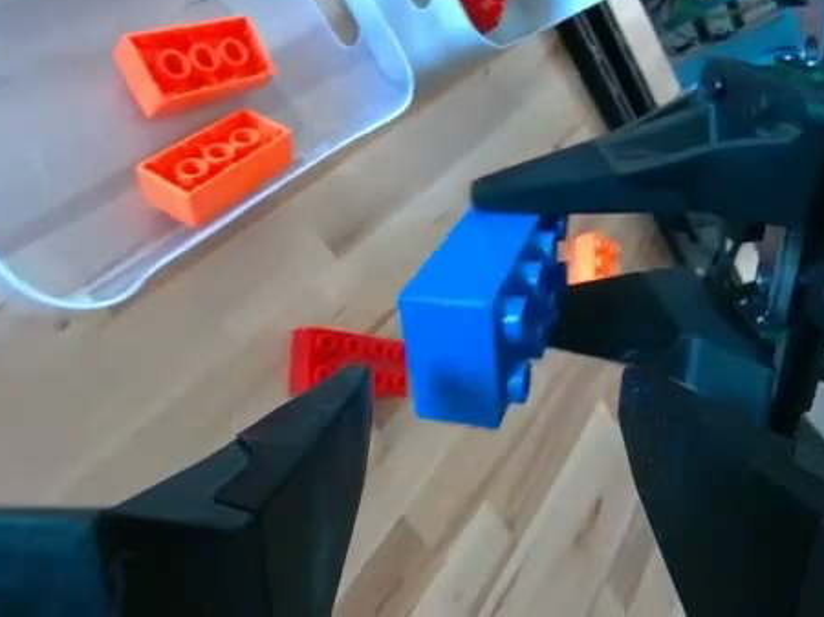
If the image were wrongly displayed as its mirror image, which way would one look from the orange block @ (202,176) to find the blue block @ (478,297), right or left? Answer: Left
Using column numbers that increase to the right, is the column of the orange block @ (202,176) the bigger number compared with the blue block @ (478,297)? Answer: No
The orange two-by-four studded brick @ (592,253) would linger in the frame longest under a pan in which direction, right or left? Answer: Right
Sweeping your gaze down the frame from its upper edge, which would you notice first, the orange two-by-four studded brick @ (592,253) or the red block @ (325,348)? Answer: The orange two-by-four studded brick
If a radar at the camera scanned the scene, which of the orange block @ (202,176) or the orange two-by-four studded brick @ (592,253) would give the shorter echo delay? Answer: The orange block
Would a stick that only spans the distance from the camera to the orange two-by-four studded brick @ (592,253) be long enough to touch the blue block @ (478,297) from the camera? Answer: Yes
